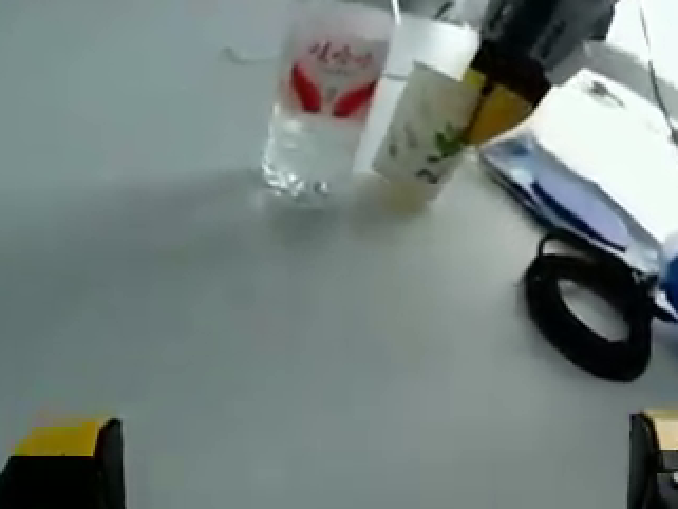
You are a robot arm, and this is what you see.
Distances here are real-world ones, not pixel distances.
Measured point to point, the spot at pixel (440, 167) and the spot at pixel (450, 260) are 6.4cm apart.
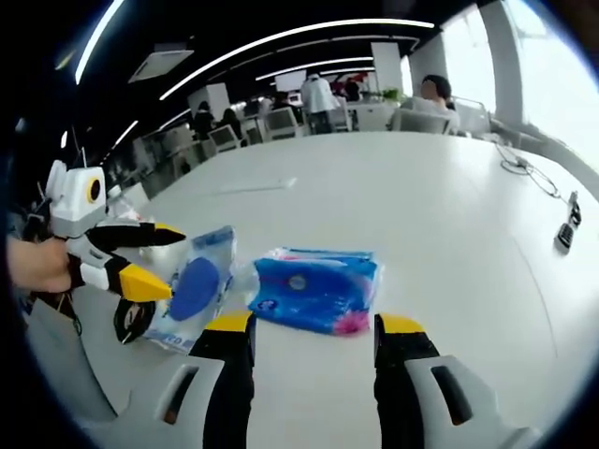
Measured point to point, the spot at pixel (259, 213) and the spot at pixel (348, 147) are 45.0cm apart.
